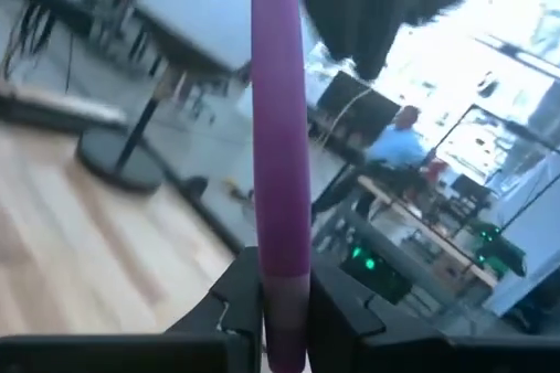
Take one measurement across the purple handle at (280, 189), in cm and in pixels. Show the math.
Real span ≈ 1.1 cm
Edge pixels: (254, 190), (308, 188)
Span in pixels = √((308 − 254)² + (190 − 188)²) = 54 px
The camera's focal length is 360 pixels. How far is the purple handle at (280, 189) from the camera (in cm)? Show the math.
Distance = focal length × real span ÷ span in pixels = 360 × 1.1 ÷ 54 = 7.3 cm
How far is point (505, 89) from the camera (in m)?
3.179
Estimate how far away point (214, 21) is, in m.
0.494
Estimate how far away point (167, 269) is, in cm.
48.6
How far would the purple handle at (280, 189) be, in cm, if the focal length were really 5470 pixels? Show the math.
Distance = focal length × real span ÷ span in pixels = 5470 × 1.1 ÷ 54 = 111.4 cm
